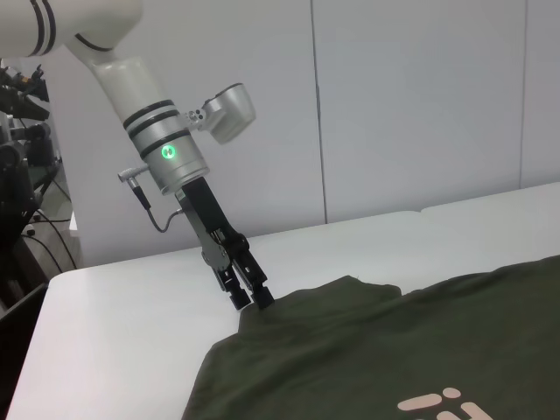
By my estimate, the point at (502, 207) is 35.6 inches from the camera.
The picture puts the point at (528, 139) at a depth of 39.1 inches.
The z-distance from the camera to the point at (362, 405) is 17.2 inches.
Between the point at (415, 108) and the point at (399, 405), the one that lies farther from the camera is the point at (415, 108).
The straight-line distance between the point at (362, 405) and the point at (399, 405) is 1.2 inches.
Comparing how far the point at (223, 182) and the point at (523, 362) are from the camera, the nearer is the point at (523, 362).
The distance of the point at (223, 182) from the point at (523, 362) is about 20.6 inches.
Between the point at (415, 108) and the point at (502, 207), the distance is 8.8 inches.
